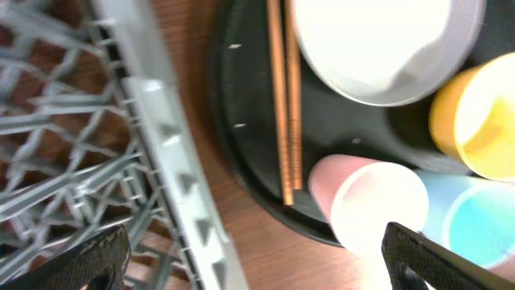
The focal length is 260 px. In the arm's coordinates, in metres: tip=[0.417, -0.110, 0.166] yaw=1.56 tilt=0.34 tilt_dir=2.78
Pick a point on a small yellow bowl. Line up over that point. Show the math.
Small yellow bowl: at (472, 108)
Spot straight below the gripper: (237, 158)
Offset right in the image ≈ 0.265 m
Offset up in the image ≈ 0.052 m
Image right, in the arm's axes = (cos(yaw), sin(yaw)) = (cos(1.56), sin(1.56)) = (0.011, 1.000)
Image up, in the arm's axes = (-sin(yaw), cos(yaw)) = (-1.000, 0.011)
Move = offset right · image right + offset up · image up = 0.265 · (0.011, 1.000) + 0.052 · (-1.000, 0.011) = (-0.049, 0.266) m
Target = tip + move = (0.417, -0.110) + (-0.049, 0.266) = (0.368, 0.156) m
Length of the move = √((-0.049)² + 0.266²) = 0.270 m
Lined up already (within 0.02 m)? 0.270 ≥ 0.02, so no
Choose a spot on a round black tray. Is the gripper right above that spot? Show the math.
Round black tray: at (351, 128)
Spot straight below the gripper: (237, 158)
Offset right in the image ≈ 0.121 m
Offset up in the image ≈ 0.029 m
Image right, in the arm's axes = (cos(yaw), sin(yaw)) = (cos(1.56), sin(1.56)) = (0.011, 1.000)
Image up, in the arm's axes = (-sin(yaw), cos(yaw)) = (-1.000, 0.011)
Move = offset right · image right + offset up · image up = 0.121 · (0.011, 1.000) + 0.029 · (-1.000, 0.011) = (-0.028, 0.121) m
Target = tip + move = (0.417, -0.110) + (-0.028, 0.121) = (0.389, 0.011) m
Length of the move = √((-0.028)² + 0.121²) = 0.124 m
Lined up (within 0.02 m)? 0.124 ≥ 0.02, so no
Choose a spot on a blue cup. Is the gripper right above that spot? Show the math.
Blue cup: at (471, 217)
Spot straight below the gripper: (237, 158)
Offset right in the image ≈ 0.229 m
Offset up in the image ≈ -0.056 m
Image right, in the arm's axes = (cos(yaw), sin(yaw)) = (cos(1.56), sin(1.56)) = (0.011, 1.000)
Image up, in the arm's axes = (-sin(yaw), cos(yaw)) = (-1.000, 0.011)
Move = offset right · image right + offset up · image up = 0.229 · (0.011, 1.000) + (-0.056) · (-1.000, 0.011) = (0.059, 0.228) m
Target = tip + move = (0.417, -0.110) + (0.059, 0.228) = (0.476, 0.118) m
Length of the move = √(0.059² + 0.228²) = 0.236 m
Lined up (within 0.02 m)? 0.236 ≥ 0.02, so no
